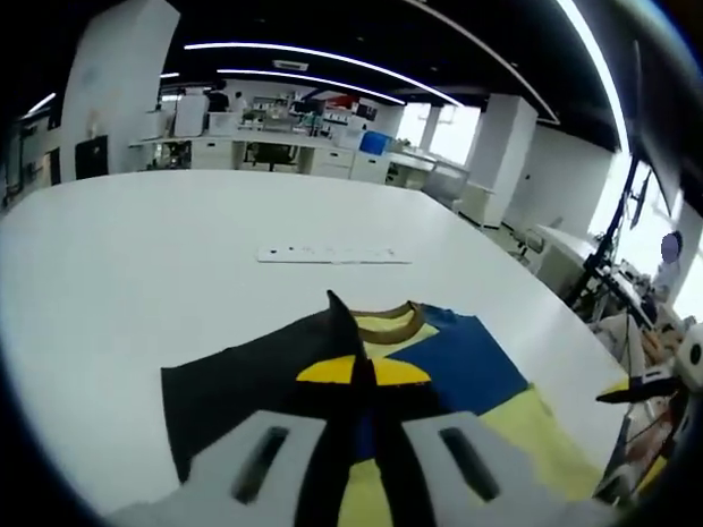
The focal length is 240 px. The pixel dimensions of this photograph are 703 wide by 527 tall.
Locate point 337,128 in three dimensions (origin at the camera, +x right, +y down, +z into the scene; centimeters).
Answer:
(-15.9, -141.0, 222.9)

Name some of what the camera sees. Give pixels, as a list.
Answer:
- white table (134,263)

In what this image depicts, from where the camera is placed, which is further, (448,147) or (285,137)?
(448,147)

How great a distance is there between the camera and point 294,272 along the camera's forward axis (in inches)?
14.34

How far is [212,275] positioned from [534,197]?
500.5cm

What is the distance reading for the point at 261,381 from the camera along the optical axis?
7.72 inches

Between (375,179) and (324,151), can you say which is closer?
(324,151)

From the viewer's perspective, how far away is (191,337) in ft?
0.708

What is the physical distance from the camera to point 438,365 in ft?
0.848

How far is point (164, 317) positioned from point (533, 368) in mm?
522

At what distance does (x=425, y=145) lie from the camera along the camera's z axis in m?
5.413

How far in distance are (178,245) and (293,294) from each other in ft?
0.782

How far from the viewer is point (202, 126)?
1610 mm

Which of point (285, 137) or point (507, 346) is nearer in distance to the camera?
point (507, 346)

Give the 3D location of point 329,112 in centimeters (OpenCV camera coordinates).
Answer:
(-57.6, -369.6, 504.8)

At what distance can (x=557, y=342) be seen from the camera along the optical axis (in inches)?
12.88

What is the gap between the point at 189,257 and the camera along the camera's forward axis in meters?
0.327

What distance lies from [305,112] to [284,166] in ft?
9.789
